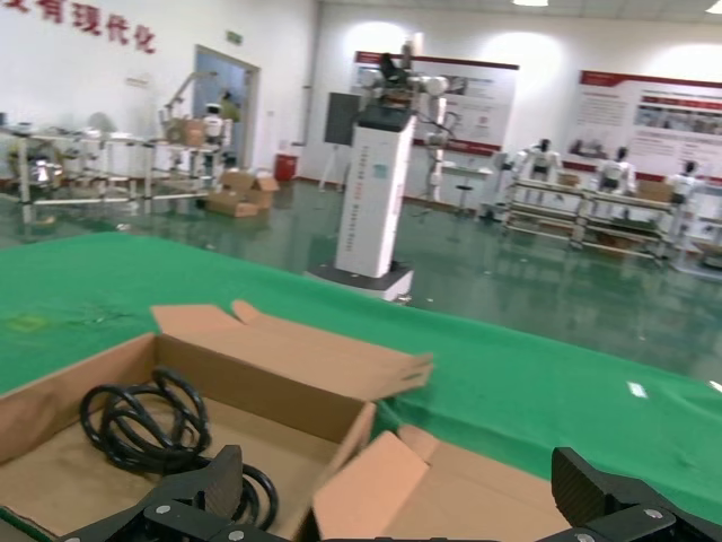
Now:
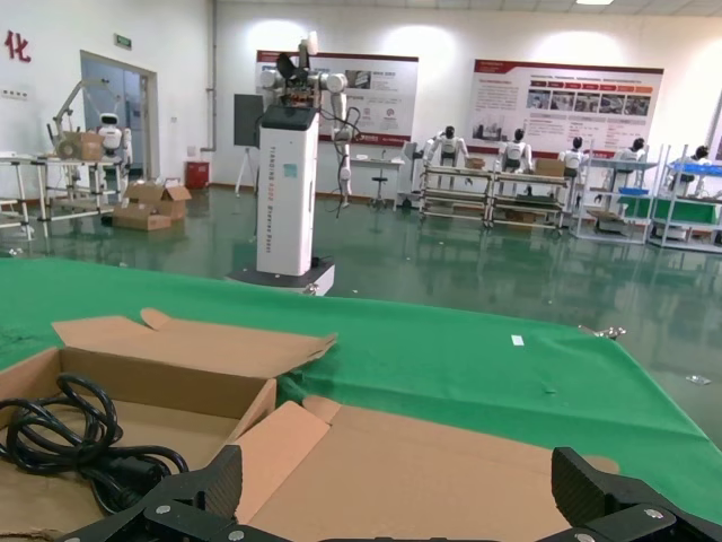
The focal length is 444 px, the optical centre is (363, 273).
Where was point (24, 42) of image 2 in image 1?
[150, 35]
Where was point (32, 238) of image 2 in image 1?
[135, 214]
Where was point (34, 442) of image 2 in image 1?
[124, 433]
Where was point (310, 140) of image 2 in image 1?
[404, 142]
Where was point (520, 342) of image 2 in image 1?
[640, 393]
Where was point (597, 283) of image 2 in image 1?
[695, 324]
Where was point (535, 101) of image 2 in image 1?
[644, 118]
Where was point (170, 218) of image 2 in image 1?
[257, 207]
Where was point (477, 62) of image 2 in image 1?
[584, 73]
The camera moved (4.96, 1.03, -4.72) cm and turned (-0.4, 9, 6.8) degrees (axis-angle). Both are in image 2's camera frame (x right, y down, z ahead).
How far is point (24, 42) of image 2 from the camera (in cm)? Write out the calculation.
In image 1: (150, 35)
Lens distortion: small
With the camera's turn undone = (150, 35) rotated by (0.4, -9, -6.8) degrees = (24, 41)
Disparity in y = 41 - 42 = -1 px, too small to triangulate
Depth by eye: about 448.6 cm
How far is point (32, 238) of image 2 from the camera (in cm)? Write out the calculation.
In image 1: (135, 214)
Lens distortion: small
With the camera's turn undone = (135, 214) rotated by (0.4, -9, -6.8) degrees = (32, 239)
Disparity in y = 239 - 238 = 1 px, too small to triangulate
Depth by eye: about 394.8 cm
